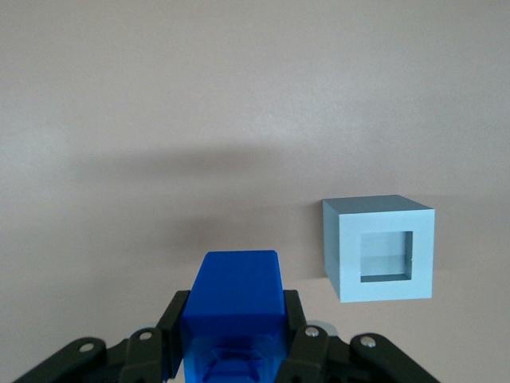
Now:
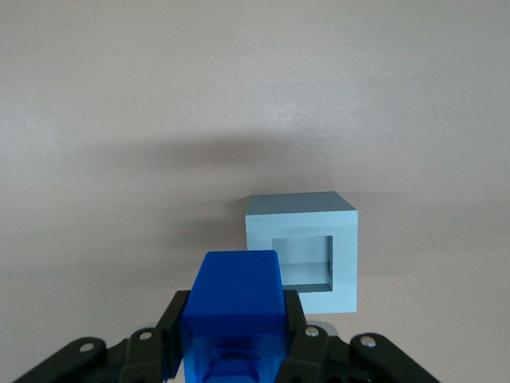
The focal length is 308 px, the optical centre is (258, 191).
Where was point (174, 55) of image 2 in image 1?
[261, 76]
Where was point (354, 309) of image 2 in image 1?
[429, 296]
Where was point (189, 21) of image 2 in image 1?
[275, 47]
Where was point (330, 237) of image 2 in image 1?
[409, 232]
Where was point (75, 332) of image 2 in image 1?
hidden
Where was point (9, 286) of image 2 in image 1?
[103, 281]
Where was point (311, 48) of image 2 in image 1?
[380, 70]
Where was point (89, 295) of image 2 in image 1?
[174, 290]
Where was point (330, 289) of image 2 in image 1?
[407, 278]
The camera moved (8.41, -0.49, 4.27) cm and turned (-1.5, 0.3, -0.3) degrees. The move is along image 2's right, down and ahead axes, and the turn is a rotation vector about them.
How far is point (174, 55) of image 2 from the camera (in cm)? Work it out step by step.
Match in image 1: (261, 76)
Lens distortion: small
Corrected for the turn = (261, 76) rotated by (1.5, -0.3, 0.3) degrees = (260, 67)
Shift in x = 260 - 174 = 86 px
Pixels from centre = 260 - 258 = 2 px
Depth = (focal length × move right - pixels from centre × move ahead) / shift = (308 × 8.41 - 2 × 4.27) / 86 = (2590.28 - 8.54) / 86 = 2581.74 / 86 = 30.0 cm
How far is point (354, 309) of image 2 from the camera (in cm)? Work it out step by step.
Match in image 1: (429, 296)
Lens distortion: small
Corrected for the turn = (429, 296) rotated by (1.5, -0.3, 0.3) degrees = (425, 288)
Shift in x = 425 - 354 = 71 px
Pixels from centre = 425 - 258 = 167 px
Depth = (focal length × move right - pixels from centre × move ahead) / shift = (308 × 8.41 - 167 × 4.27) / 71 = (2590.28 - 713.09) / 71 = 1877.19 / 71 = 26.4 cm
